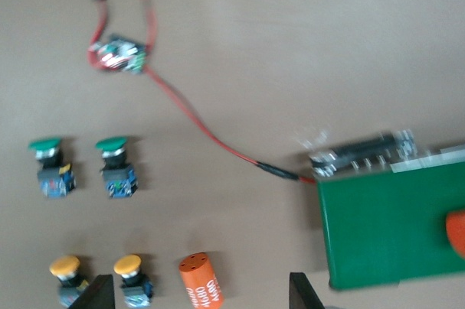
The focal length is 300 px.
Split the photo with one vertical cut so the green-capped button at (x=109, y=144) and the orange cylinder at (x=197, y=271) land in different parts: is the green-capped button at (x=109, y=144) in the right or left part? Answer in JSON.
=> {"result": "left"}
Does the orange cylinder at (x=197, y=271) sit sideways between the green-capped button at (x=109, y=144) and the image's left edge? Answer in JSON.
=> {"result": "no"}
Swiping the yellow-capped button at (x=129, y=264) away from the gripper: right or left, from the camera's view? Answer in JSON.
=> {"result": "left"}
From the camera's view, if a tape measure were pulled out from the yellow-capped button at (x=129, y=264) to reach the gripper, which way would it extend, right or left? Answer in JSON.
=> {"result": "right"}
